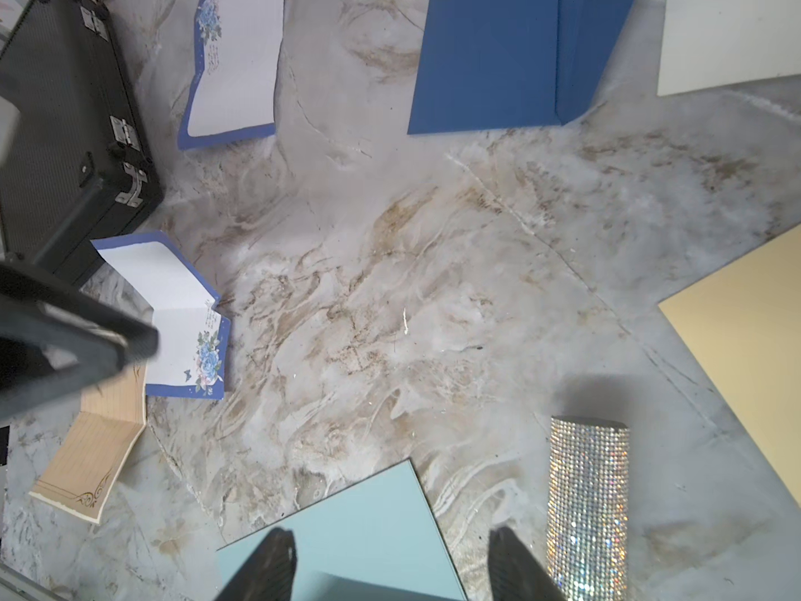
1. What is the Euclidean distance from the gripper fingertips to the paper @ <186, 371> (millimeters)? Just the number.
340
